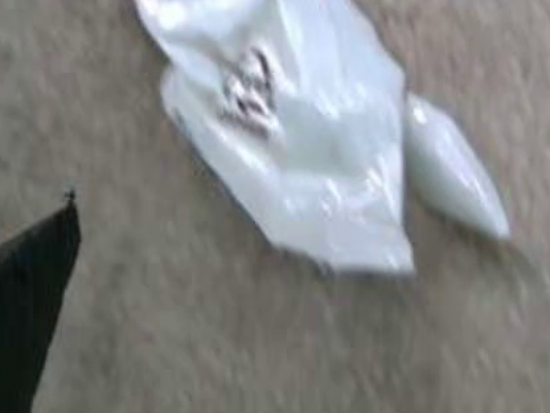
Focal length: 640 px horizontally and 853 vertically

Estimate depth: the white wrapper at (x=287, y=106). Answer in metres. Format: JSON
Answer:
{"answer_m": 0.152}
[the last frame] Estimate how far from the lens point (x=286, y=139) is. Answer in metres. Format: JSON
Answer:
{"answer_m": 0.153}
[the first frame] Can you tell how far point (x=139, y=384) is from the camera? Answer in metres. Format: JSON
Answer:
{"answer_m": 0.140}
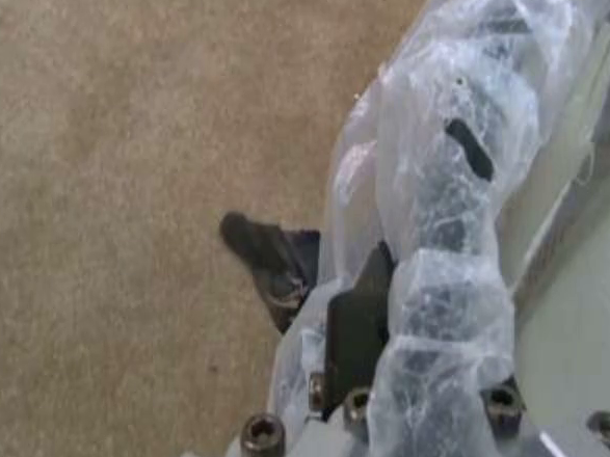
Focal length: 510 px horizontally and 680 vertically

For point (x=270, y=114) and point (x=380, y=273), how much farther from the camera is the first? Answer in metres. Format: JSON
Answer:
{"answer_m": 0.407}
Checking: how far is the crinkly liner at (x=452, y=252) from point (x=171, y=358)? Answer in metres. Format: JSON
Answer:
{"answer_m": 0.345}
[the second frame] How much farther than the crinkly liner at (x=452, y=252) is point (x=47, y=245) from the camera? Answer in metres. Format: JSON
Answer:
{"answer_m": 0.331}
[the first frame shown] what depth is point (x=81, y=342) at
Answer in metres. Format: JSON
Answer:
{"answer_m": 0.140}
